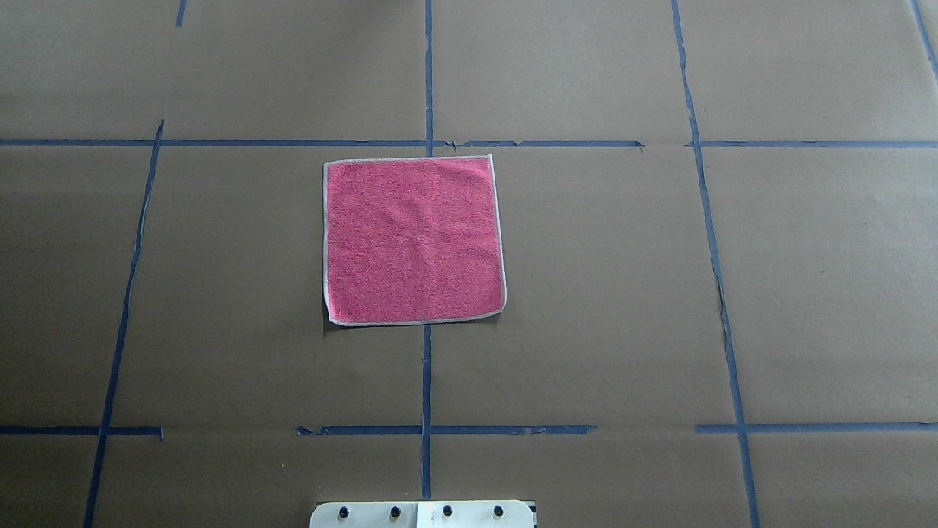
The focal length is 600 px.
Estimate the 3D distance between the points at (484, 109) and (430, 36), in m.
0.156
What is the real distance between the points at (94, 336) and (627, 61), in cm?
85.8
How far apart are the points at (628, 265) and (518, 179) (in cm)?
19.6
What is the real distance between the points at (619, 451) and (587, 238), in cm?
27.9
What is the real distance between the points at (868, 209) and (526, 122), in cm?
50.2
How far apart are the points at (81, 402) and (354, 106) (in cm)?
53.7
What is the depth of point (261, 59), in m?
0.944
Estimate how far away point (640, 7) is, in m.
0.989
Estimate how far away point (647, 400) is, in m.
0.770
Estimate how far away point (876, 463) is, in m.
0.748
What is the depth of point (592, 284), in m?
0.822
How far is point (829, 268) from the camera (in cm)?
83.3
